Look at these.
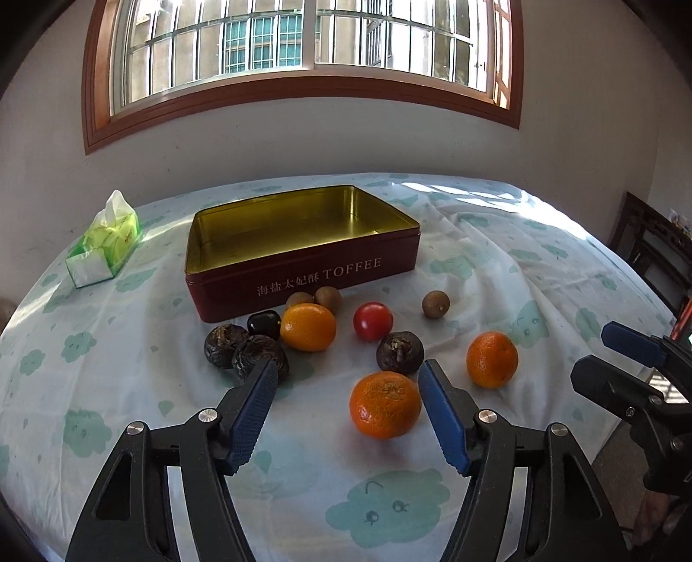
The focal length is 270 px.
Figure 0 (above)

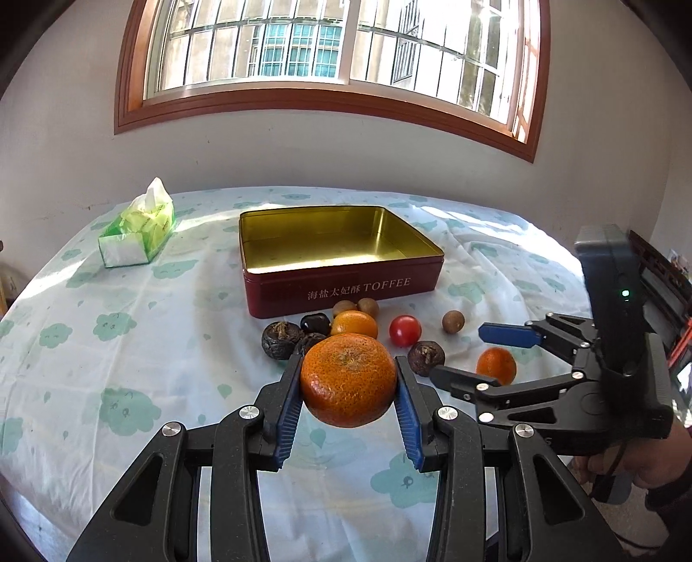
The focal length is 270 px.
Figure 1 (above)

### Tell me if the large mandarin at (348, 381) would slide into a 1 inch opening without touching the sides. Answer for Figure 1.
no

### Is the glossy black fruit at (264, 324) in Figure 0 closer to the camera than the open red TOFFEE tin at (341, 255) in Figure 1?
yes

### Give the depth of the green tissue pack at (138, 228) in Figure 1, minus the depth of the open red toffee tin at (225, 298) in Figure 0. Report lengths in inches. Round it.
3 inches

